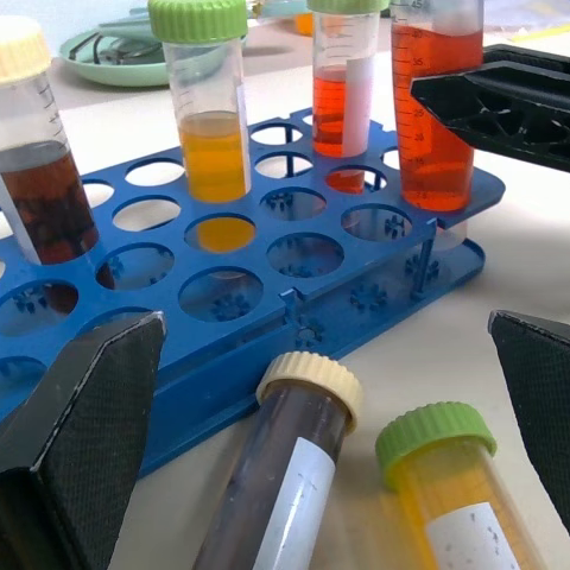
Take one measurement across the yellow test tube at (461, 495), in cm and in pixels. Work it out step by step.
Physical size: about 2.7 cm
Edges: (407, 517), (498, 481)
Apparent size = sqrt((498 - 407)^2 + (517 - 481)^2) = 98 px
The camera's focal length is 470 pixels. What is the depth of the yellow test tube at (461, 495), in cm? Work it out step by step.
Distance = focal length * physical size / apparent size = 470 * 2.7 / 98 = 12.9 cm
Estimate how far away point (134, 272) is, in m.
0.187
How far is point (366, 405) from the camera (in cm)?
17.4
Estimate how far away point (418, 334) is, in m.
0.201
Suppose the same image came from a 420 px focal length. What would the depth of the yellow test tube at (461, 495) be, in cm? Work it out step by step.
Distance = focal length * physical size / apparent size = 420 * 2.7 / 98 = 11.6 cm
